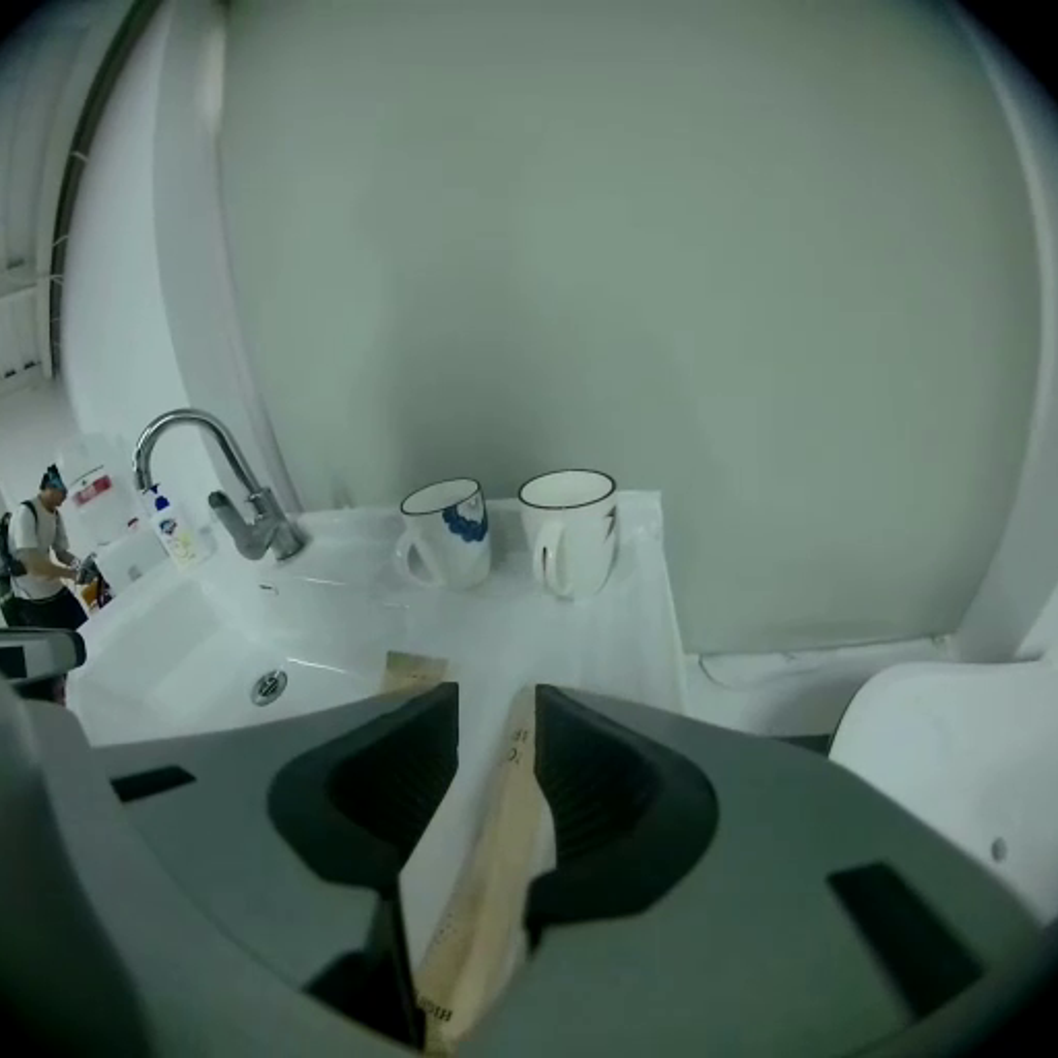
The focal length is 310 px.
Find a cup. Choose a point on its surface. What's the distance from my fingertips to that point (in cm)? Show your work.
Where the fingertips would meet: at (485, 677), depth ≈ 10.7 cm
Cup: at (571, 509), depth ≈ 21.2 cm
Forward = object depth − fingertip depth = 21.2 − 10.7 = 10.5 cm
Right of the fingertips ≈ 5.3 cm
Down from the fingertips ≈ -6.8 cm
Distance = √(forward² + right² + down²) = √(10.5² + 5.3² + (-6.8)²) = 13.6 cm
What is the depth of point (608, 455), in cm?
41.0
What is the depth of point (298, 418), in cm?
54.8
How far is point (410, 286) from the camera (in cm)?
36.6
